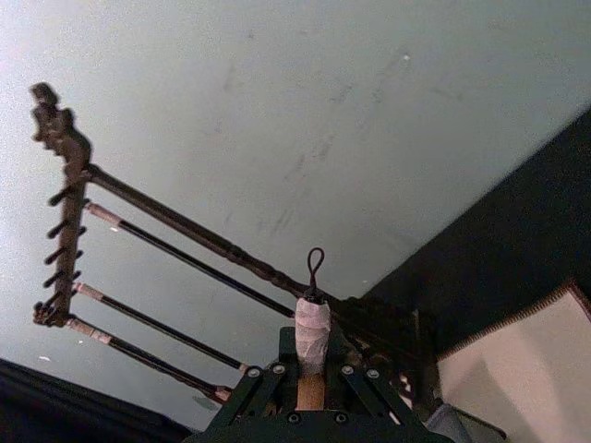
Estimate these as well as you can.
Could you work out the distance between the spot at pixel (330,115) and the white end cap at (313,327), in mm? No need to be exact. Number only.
273
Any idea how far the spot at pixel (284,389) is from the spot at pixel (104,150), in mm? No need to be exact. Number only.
422
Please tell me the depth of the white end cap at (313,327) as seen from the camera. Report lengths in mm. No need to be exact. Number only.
139
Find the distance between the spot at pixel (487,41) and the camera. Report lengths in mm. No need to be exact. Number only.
300
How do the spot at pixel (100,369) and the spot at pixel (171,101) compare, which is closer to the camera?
spot at pixel (171,101)
